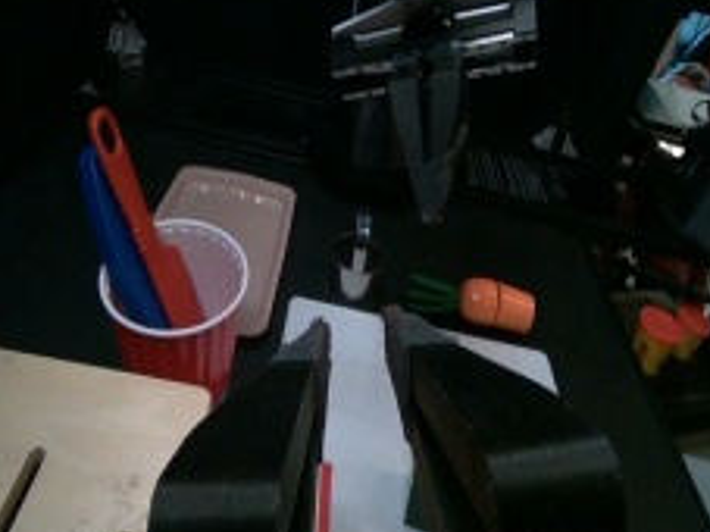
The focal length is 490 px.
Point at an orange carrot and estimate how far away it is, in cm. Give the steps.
Pixel: (495, 301)
Endpoints: (415, 287), (532, 311)
Size in the image = sqrt((532 - 415)**2 + (311 - 287)**2) = 119 px
Actual size ~ 11.3 cm
Depth = focal length * actual size / size in the image = 490 * 11.3 / 119 = 46.5 cm
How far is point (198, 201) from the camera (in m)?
0.534
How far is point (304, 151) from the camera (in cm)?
62.9
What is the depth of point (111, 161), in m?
0.295
